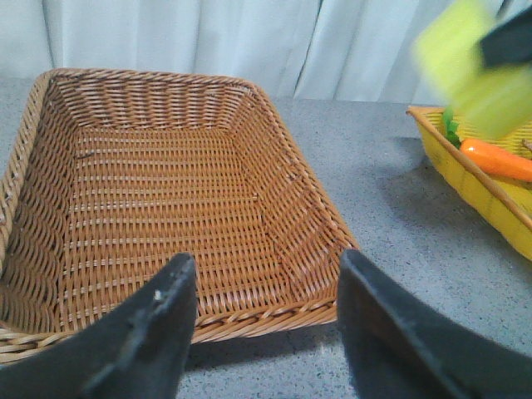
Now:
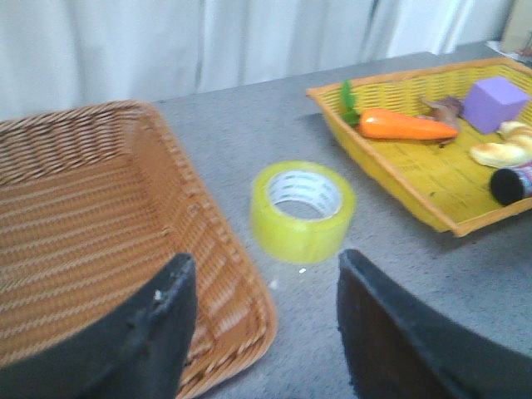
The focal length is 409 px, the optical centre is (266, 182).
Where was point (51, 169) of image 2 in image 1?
[156, 125]
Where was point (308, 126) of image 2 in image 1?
[400, 146]
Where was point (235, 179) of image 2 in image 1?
[323, 174]
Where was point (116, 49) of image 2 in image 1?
[233, 38]
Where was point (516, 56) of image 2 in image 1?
out of view
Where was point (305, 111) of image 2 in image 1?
[397, 133]
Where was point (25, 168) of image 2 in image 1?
[135, 117]
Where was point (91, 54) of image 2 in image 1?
[209, 38]
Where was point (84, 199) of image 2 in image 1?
[182, 154]
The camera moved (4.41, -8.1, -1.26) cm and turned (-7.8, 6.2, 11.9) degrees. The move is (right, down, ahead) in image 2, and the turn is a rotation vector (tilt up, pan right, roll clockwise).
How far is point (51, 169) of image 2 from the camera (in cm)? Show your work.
Same point in image 1: (156, 125)
Lens distortion: small
Without the rotation = (156, 125) rotated by (7.8, -6.2, -11.9) degrees = (87, 94)
Disparity in y = 94 − 169 = -75 px
Pixels from centre = 94 − 182 = -88 px
Depth = (focal length × move down − pixels from centre × move ahead) / disparity = (409 × (-8.1) − (-88) × (-1.26)) / (-75) = (-3312.9 − 110.88) / (-75) = -3423.78 / (-75) = 45.7 cm
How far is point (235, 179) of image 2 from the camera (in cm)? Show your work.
Same point in image 1: (323, 174)
Lens distortion: small
Without the rotation = (323, 174) rotated by (7.8, -6.2, -11.9) degrees = (270, 111)
Disparity in y = 111 − 179 = -68 px
Pixels from centre = 111 − 182 = -71 px
Depth = (focal length × move down − pixels from centre × move ahead) / disparity = (409 × (-8.1) − (-71) × (-1.26)) / (-68) = (-3312.9 − 89.46) / (-68) = -3402.36 / (-68) = 50.0 cm
